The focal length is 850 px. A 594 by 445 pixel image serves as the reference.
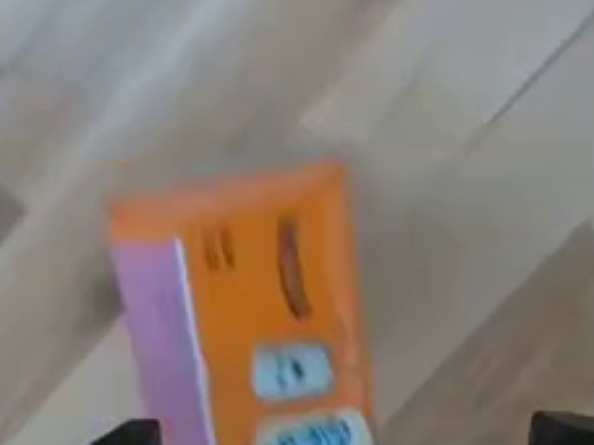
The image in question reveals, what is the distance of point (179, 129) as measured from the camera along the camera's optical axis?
0.866 ft

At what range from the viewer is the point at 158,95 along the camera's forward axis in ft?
0.86

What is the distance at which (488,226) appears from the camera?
0.889 feet

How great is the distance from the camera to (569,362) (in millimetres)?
278

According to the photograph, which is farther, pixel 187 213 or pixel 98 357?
pixel 98 357

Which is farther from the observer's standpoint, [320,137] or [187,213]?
[320,137]

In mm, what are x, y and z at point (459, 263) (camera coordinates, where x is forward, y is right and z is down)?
(272, 51, 13)

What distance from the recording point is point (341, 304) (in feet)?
0.49

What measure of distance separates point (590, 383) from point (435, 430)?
2.08 inches

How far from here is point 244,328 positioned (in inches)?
5.85

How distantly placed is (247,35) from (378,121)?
0.155 ft

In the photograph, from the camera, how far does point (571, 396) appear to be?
27.9cm

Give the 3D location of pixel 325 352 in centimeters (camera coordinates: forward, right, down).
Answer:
(15.0, 0.5, 2.3)

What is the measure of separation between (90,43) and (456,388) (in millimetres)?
159

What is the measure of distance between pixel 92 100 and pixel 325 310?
141 mm

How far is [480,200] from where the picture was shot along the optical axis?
270 mm

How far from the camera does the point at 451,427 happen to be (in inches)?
11.00

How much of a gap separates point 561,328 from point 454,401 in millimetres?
42

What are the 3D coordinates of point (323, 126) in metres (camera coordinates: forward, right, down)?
(0.265, 0.008, -0.029)

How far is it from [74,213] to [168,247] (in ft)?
0.42

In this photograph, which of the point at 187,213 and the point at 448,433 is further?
the point at 448,433
